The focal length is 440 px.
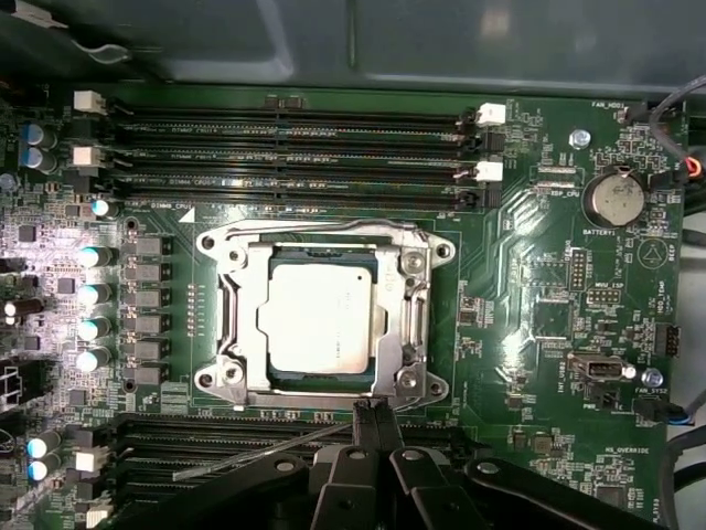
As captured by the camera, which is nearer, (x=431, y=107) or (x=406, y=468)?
(x=406, y=468)

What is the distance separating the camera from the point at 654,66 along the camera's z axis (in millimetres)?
148

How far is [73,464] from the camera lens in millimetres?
181

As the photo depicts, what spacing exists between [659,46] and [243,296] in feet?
0.535

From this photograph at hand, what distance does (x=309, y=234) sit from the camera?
0.568 feet

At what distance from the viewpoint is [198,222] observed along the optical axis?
0.175m

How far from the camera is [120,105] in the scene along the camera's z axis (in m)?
0.164

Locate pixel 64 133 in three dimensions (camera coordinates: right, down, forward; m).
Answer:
(-0.115, -0.057, 0.174)

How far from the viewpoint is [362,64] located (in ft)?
0.506

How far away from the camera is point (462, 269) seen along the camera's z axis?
0.175m

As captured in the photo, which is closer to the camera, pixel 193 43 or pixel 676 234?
pixel 193 43

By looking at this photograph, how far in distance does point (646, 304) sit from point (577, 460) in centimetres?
7.0

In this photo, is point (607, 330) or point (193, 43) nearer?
point (193, 43)

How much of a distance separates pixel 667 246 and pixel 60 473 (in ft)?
0.875

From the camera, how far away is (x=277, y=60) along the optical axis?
157 mm

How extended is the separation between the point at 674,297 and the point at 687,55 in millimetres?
90

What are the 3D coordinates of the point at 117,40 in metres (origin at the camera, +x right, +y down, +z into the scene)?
(-0.081, -0.081, 0.150)

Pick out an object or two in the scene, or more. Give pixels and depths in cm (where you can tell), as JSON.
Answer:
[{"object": "cpu cover", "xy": [404, 320], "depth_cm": 17.0}, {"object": "thin locking lever", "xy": [264, 448]}]
